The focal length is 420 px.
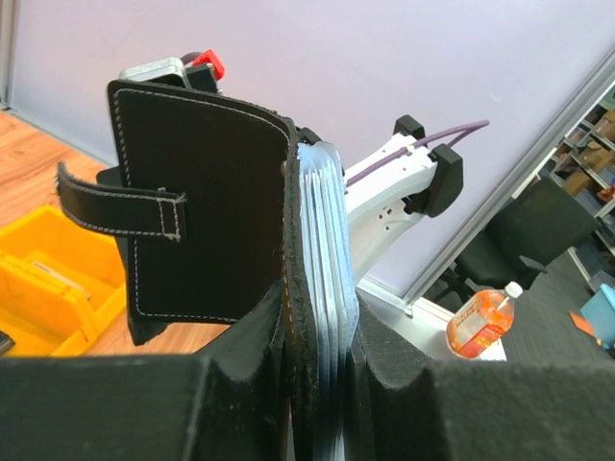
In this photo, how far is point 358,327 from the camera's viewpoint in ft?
0.32

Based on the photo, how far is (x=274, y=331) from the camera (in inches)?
3.79

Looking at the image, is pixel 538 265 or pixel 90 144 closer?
pixel 90 144

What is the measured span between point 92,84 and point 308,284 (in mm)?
958

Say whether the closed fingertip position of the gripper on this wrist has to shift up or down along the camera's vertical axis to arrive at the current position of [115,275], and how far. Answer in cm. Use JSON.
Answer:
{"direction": "down", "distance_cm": 4.8}

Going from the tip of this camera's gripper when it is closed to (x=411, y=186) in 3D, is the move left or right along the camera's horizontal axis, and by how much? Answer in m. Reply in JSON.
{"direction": "right", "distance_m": 0.116}

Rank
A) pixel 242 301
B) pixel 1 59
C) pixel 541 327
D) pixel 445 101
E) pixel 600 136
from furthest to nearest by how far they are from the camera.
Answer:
pixel 600 136, pixel 541 327, pixel 1 59, pixel 445 101, pixel 242 301

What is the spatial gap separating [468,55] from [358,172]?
0.44m

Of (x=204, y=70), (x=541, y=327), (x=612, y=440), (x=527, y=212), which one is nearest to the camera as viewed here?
(x=612, y=440)

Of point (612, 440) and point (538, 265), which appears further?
point (538, 265)

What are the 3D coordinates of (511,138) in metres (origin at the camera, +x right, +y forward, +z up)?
(0.398, 0.793, 0.179)

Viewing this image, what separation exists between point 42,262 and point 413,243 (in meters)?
0.71

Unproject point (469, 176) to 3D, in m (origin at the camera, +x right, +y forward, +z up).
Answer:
(0.334, 0.844, 0.112)

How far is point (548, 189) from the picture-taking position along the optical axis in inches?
98.63

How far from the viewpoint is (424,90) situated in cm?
77.7

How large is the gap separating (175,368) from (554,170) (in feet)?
22.37

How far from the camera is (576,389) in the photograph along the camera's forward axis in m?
0.03

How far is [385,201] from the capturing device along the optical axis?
18.46 inches

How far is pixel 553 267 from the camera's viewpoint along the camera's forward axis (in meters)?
4.43

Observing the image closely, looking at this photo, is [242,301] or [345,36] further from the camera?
[345,36]

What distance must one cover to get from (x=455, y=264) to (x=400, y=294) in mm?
1577

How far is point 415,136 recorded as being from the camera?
0.50 meters

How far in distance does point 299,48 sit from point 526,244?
2.12 m

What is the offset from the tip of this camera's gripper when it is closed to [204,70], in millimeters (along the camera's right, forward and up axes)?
(-71, 121, 123)

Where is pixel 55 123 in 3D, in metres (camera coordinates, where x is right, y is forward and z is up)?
(-0.561, 0.939, 0.239)

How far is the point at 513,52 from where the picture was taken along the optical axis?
0.72 m

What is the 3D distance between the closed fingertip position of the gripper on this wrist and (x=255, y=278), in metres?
0.04
